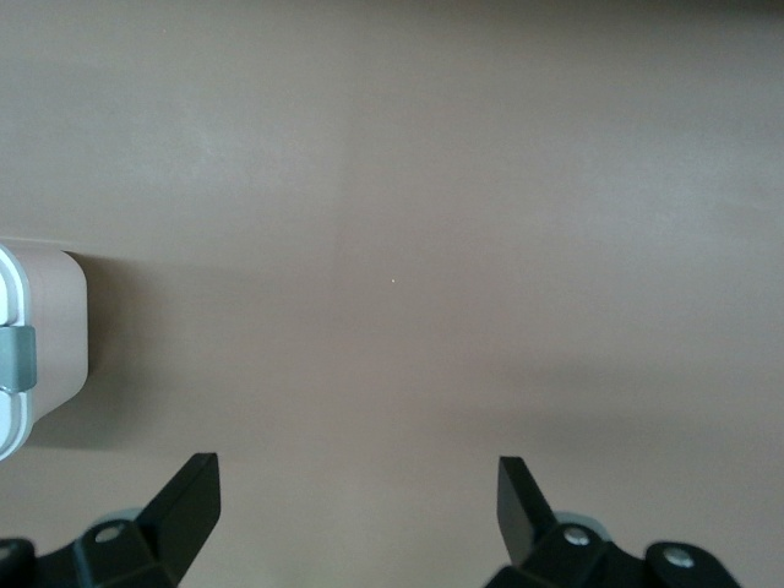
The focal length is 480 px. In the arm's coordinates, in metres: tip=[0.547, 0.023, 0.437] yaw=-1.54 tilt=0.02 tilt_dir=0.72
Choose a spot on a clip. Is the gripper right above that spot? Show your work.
Clip: pixel (16, 358)
Going straight down, the gripper lands at: (387, 308)
Offset right in the image ≈ -0.340 m
Offset up in the image ≈ -0.022 m
Image right, in the arm's axes = (cos(yaw), sin(yaw)) = (cos(-1.54), sin(-1.54)) = (0.031, -1.000)
Image up, in the arm's axes = (-sin(yaw), cos(yaw)) = (1.000, 0.031)
Move = offset right × image right + offset up × image up = -0.340 × (0.031, -1.000) + (-0.022) × (1.000, 0.031) = (-0.033, 0.339) m
Goal = tip + move = (0.547, 0.023) + (-0.033, 0.339) = (0.514, 0.362) m
Length of the move = √((-0.033)² + 0.339²) = 0.341 m
Lined up (within 0.02 m)? 0.341 ≥ 0.02, so no
